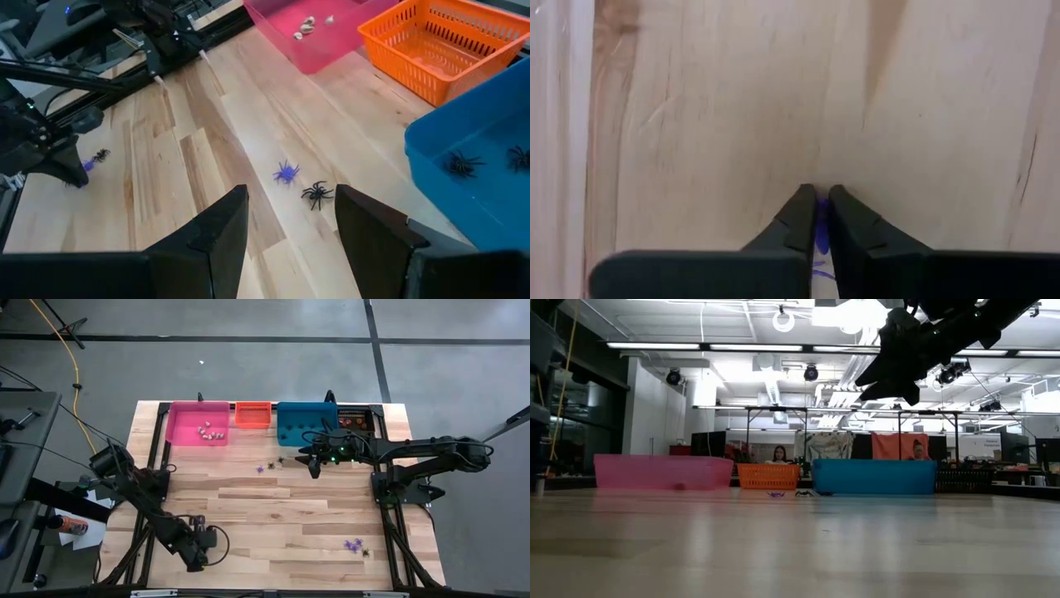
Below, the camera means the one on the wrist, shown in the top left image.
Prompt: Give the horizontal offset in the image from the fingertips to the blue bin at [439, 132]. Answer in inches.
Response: 5.8in right

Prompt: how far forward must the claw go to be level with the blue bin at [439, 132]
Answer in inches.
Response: 5.6in

